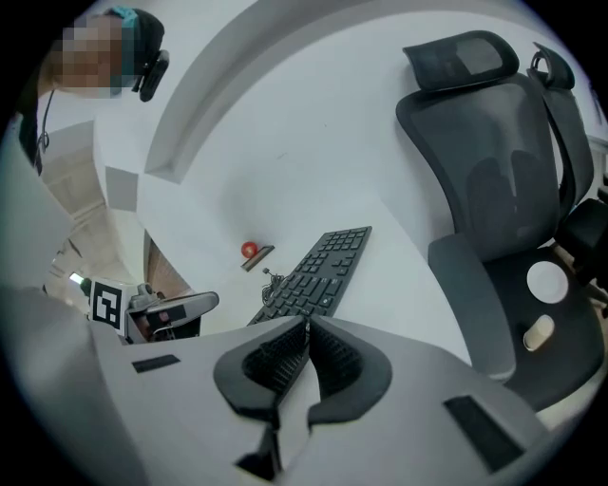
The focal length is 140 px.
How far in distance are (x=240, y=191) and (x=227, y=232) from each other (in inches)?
10.34

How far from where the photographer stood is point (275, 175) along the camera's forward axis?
1.679 ft

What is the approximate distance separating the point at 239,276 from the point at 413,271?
595mm

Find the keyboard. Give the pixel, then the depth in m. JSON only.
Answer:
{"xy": [313, 269], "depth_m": 0.264}

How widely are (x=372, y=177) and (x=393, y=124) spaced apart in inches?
7.31

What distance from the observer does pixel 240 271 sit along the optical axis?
620 mm

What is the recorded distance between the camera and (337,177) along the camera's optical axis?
46.4cm

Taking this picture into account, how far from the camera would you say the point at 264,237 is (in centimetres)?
68.0

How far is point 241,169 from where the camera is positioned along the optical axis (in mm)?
527

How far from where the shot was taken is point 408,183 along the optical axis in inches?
16.04

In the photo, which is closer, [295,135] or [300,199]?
[295,135]

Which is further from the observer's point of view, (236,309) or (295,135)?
(295,135)

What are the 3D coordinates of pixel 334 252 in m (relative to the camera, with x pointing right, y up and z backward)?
(0.057, -0.020, -0.279)

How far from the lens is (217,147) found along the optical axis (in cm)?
49.7

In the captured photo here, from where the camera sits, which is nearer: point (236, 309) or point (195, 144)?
point (236, 309)

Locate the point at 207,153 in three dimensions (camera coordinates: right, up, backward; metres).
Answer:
(-0.448, 0.410, -0.517)

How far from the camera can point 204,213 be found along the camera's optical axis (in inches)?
27.55

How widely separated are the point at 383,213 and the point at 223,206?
68.9 cm
